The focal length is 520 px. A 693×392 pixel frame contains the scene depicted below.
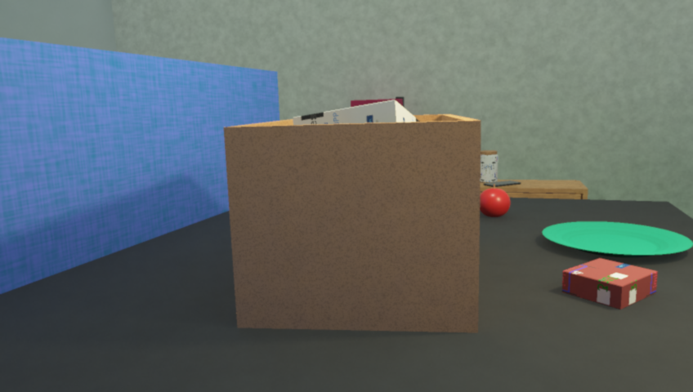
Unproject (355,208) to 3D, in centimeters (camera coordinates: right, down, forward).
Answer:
(0.9, 1.3, 53.2)

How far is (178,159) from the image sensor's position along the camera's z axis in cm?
105.7

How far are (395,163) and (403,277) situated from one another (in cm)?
11.9

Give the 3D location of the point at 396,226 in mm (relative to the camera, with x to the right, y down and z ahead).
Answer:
(52, 31, 530)

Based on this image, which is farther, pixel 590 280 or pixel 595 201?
pixel 595 201

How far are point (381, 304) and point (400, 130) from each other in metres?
0.18

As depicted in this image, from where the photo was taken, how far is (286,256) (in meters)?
0.55

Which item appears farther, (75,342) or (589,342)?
(75,342)

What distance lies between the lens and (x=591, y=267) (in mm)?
650

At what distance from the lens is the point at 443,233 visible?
52.6 cm

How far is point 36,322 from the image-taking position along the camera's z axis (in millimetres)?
600

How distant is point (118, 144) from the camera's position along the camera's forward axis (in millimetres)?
900

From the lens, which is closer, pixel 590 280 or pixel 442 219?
pixel 442 219

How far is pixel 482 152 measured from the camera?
7.475ft

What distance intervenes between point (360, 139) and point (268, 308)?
0.688 feet

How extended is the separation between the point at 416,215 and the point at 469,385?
16.9cm

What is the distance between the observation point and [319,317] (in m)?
0.56

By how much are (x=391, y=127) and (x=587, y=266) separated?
335mm

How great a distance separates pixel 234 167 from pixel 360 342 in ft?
0.73

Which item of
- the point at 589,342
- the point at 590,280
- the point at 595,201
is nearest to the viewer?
the point at 589,342

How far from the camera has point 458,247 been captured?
1.727 ft

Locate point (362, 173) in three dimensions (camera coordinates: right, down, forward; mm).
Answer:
(16, -23, 525)

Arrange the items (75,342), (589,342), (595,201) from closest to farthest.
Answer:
1. (589,342)
2. (75,342)
3. (595,201)
